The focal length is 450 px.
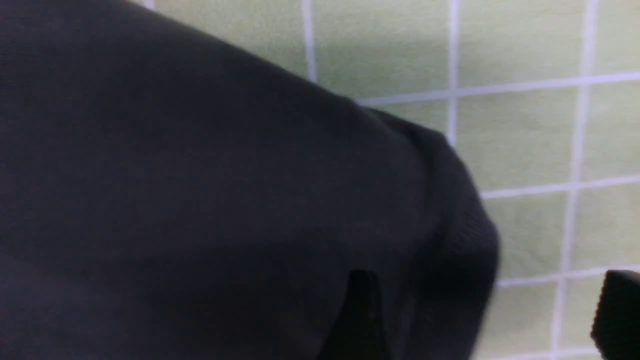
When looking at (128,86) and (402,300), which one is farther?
(402,300)

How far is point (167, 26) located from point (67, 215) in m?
0.070

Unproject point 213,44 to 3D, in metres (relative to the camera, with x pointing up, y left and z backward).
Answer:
(0.045, 0.036, -0.143)

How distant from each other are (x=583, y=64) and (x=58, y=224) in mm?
187

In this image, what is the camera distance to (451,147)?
0.163 meters

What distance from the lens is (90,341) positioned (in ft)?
0.549

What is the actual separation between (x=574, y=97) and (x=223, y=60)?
123mm

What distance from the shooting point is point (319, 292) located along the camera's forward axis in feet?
0.556

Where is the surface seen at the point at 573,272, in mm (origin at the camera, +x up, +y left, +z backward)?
(-34, -100, -187)

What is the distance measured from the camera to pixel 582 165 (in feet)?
0.563

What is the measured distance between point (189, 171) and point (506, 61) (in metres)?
0.113

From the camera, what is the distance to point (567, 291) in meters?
0.190

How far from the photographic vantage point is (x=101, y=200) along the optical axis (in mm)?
151

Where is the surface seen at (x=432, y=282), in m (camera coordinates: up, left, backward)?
(-0.036, -0.040, -0.176)

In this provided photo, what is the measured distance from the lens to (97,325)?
165 mm

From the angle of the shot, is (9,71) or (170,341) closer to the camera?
(9,71)

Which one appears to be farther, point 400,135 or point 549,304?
point 549,304

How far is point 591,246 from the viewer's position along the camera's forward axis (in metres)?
0.184

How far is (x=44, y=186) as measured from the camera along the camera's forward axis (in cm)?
14.8

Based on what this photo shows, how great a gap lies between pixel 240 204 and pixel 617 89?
0.460ft

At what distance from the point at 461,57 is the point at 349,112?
0.042 metres
